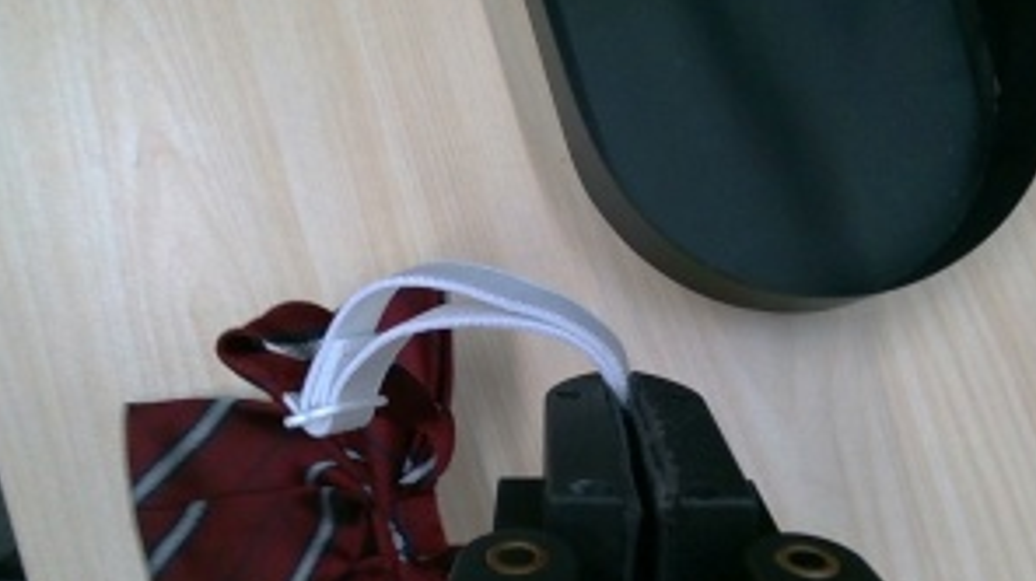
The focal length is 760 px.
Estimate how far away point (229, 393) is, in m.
0.23
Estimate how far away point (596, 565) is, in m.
0.08
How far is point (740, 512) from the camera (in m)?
0.07
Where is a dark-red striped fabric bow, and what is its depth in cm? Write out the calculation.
Location: (281, 509)
Opposite edges: (136, 484), (433, 493)
Size in pixels = sqrt((433 - 136)**2 + (493 - 484)**2) = 297 px
True size ~ 8.8 cm
Distance from the camera = focal length * true size / size in pixels = 760 * 8.8 / 297 = 22.5 cm
